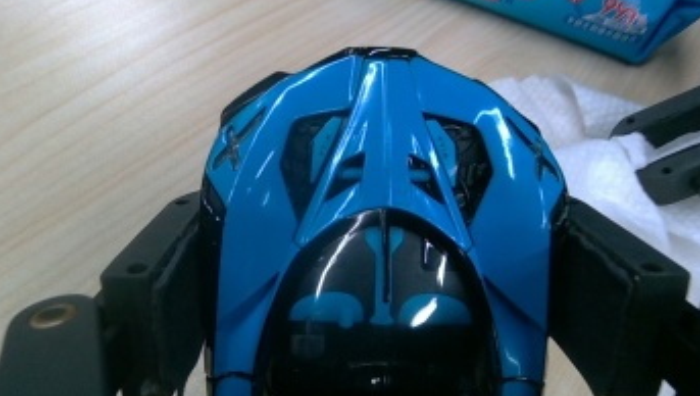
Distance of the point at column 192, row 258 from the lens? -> 8 centimeters.
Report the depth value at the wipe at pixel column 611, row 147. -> 18 centimeters.
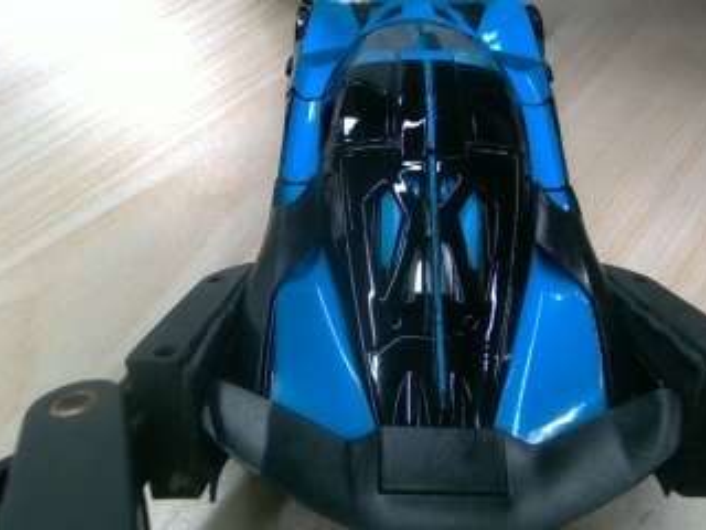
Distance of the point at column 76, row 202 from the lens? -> 13 centimeters.
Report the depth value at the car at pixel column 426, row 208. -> 8 centimeters.
